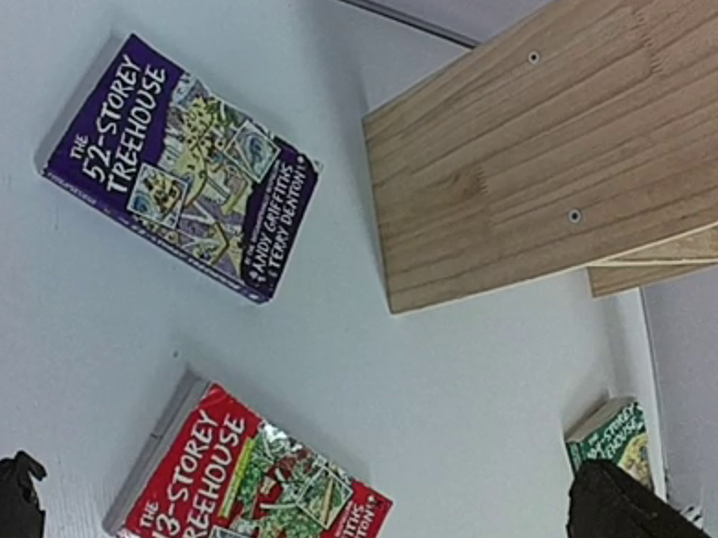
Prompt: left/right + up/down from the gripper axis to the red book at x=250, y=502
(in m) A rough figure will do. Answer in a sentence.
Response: In the tool frame, pointing the fingers straight at the red book at x=250, y=502 calls for a shift of 0.04 meters to the left and 0.29 meters down.

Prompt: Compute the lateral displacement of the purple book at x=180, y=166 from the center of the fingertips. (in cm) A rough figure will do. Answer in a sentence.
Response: The off-center distance of the purple book at x=180, y=166 from the gripper centerline is 10 centimeters to the left.

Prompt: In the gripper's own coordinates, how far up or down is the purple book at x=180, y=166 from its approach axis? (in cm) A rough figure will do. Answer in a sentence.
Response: The up/down offset of the purple book at x=180, y=166 from the tool axis, in gripper coordinates, is 10 centimeters down.

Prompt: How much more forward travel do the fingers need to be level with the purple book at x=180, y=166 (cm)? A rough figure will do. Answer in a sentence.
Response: Moving straight along its axis, the tool tip reaches the level of the purple book at x=180, y=166 after 36 centimeters.

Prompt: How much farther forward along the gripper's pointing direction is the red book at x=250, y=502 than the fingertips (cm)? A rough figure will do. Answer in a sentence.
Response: For the fingertips to be even with the red book at x=250, y=502, the arm must advance 21 centimeters.

